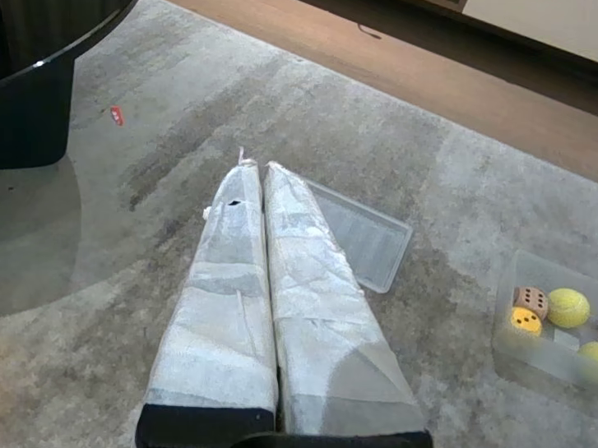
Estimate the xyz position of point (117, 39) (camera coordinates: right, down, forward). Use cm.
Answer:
(-46.5, -47.3, 129.5)

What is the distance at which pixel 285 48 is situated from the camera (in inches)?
57.01

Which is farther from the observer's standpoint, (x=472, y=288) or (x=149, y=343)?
(x=472, y=288)

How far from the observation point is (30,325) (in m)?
0.75

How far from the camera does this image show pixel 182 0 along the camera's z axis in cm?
152.1

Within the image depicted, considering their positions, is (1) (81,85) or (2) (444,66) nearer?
(1) (81,85)

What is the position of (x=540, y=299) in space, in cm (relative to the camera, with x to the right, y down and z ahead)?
(38.8, 12.4, 95.6)

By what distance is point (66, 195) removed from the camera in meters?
0.93

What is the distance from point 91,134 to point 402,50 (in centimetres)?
93.6

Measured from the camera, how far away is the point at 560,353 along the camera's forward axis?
89.4 centimetres

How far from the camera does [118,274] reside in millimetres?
843

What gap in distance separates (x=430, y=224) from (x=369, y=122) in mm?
318

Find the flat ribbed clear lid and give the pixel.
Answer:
(363, 237)

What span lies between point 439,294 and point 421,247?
0.345 ft

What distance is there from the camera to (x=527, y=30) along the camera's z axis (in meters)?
1.51

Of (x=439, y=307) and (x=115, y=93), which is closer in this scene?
(x=439, y=307)

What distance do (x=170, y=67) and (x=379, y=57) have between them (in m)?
0.59

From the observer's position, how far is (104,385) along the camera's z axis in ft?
2.36
